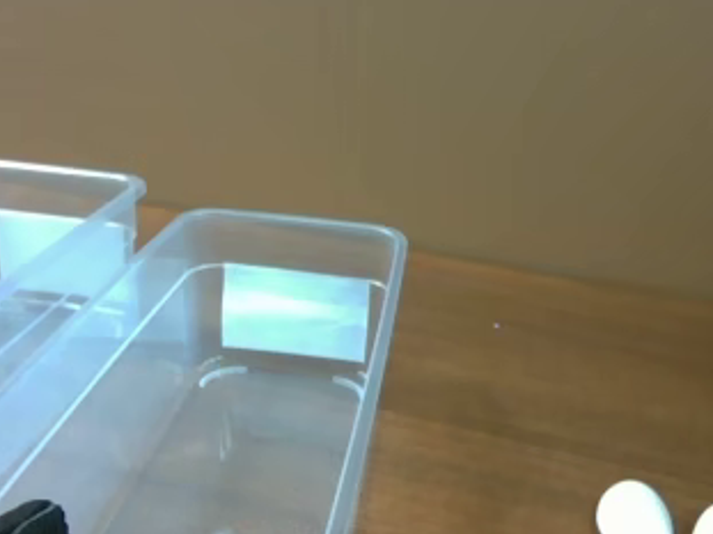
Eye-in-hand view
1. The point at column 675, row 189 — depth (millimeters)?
563 millimeters, roughly.
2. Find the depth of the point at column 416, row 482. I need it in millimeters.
About 382 millimeters.
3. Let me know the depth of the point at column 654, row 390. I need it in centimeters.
Maybe 46.5 centimeters.
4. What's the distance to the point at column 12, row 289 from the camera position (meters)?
Around 0.473 meters.
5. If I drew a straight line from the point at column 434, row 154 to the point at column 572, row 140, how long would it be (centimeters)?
11.2 centimeters
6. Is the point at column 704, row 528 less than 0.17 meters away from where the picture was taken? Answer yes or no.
No
